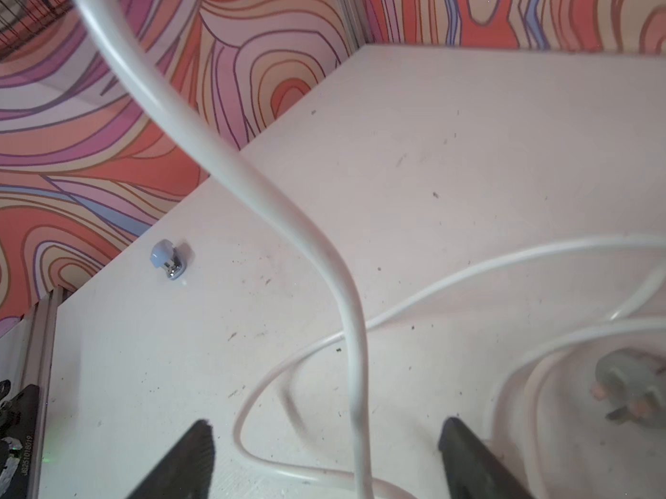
(1) Which of the two, the surface at <290, 11> or the surface at <467, 303>, is further from the camera?
A. the surface at <290, 11> B. the surface at <467, 303>
Solution: A. the surface at <290, 11>
(2) Who is nearer to the camera, the surface at <493, 493> or the surface at <141, 242>?
A. the surface at <141, 242> B. the surface at <493, 493>
Solution: B. the surface at <493, 493>
(3) How far does the surface at <251, 40> lie from the point of view of this shot?
A. 26 centimeters B. 57 centimeters
Solution: B. 57 centimeters
